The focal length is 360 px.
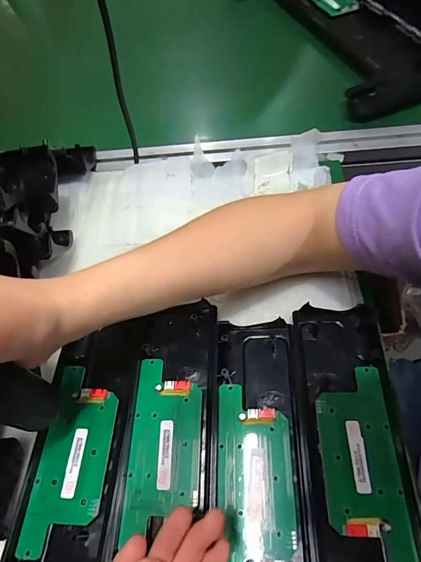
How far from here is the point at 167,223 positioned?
415 millimetres

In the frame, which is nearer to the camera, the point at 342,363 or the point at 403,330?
the point at 342,363

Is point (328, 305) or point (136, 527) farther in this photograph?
point (328, 305)

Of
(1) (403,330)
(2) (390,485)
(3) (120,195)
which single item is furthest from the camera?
(1) (403,330)

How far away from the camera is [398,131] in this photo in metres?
0.46

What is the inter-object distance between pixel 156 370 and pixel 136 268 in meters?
0.11

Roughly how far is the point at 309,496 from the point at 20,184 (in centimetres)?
37.0

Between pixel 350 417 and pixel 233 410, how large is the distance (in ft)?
0.30

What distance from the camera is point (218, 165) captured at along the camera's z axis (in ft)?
1.53

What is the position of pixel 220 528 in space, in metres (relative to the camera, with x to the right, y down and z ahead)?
(0.006, 0.142, 0.200)

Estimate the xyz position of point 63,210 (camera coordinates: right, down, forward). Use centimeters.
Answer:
(-17.4, -8.2, 43.7)

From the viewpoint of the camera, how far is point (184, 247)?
0.852ft

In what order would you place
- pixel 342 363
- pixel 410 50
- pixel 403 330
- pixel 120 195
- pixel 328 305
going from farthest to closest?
pixel 403 330 > pixel 410 50 > pixel 120 195 > pixel 328 305 > pixel 342 363

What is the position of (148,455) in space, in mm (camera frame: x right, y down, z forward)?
(-48, 135, 275)

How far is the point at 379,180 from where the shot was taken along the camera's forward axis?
0.28m

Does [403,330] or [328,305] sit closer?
[328,305]

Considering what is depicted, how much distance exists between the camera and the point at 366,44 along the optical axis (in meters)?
0.59

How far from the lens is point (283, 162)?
1.469ft

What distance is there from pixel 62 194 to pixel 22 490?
32.2 centimetres

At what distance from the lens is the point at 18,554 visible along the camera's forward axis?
24.7 cm

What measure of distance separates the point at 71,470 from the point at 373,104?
1.754ft

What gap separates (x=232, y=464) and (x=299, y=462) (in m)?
0.05

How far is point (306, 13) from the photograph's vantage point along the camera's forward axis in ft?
2.15
